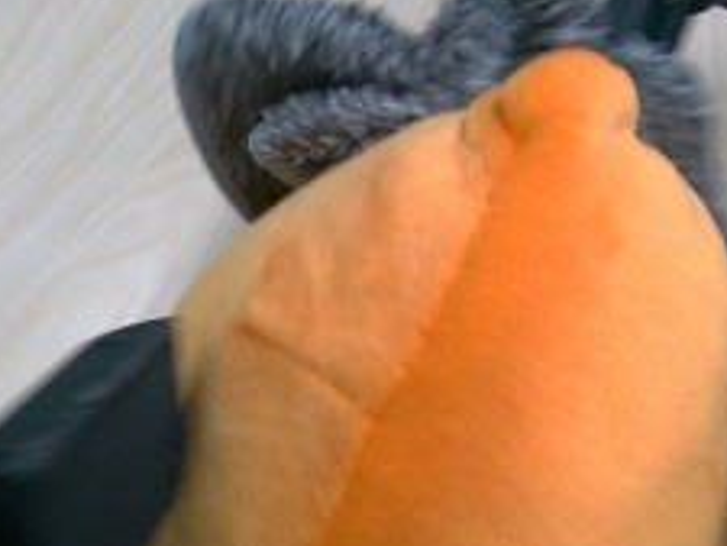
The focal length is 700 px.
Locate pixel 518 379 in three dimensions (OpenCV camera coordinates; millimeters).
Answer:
(17, 12, 76)

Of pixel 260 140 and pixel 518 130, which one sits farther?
pixel 260 140

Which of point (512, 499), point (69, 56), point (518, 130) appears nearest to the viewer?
point (512, 499)

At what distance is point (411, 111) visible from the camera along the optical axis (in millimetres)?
128

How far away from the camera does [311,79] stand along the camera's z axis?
139mm

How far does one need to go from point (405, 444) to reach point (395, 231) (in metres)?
0.025

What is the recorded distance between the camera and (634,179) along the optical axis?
8.4cm

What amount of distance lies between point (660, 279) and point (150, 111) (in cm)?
27.1

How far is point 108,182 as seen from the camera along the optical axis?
27.8 centimetres

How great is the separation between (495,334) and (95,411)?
0.139 ft

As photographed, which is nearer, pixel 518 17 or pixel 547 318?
pixel 547 318

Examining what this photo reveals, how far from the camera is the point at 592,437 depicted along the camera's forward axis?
7.4 centimetres

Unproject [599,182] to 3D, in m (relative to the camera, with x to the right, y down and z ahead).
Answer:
(0.028, -0.011, 0.083)

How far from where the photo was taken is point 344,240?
8.7 centimetres

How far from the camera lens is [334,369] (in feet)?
0.266

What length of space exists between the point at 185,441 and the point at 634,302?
0.186 feet

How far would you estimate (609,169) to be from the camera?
0.083 metres

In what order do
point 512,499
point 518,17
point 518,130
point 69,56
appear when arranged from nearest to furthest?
point 512,499
point 518,130
point 518,17
point 69,56

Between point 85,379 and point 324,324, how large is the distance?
27 millimetres

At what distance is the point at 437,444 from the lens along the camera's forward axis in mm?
75

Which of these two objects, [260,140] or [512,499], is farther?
[260,140]

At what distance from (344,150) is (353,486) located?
0.238 feet

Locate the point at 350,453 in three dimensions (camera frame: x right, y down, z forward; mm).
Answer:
(-1, 20, 78)
